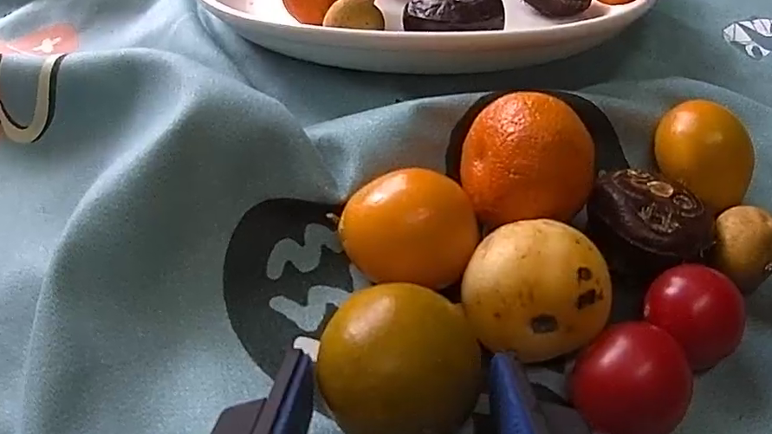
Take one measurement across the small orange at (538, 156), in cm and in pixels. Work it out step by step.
Physical size ≈ 4.1 cm
Opposite edges: (460, 162), (594, 152)
Apparent size = √((594 - 460)² + (162 - 152)²) = 134 px
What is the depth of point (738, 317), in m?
0.122
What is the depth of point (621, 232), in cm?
14.3
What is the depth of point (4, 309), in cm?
14.6
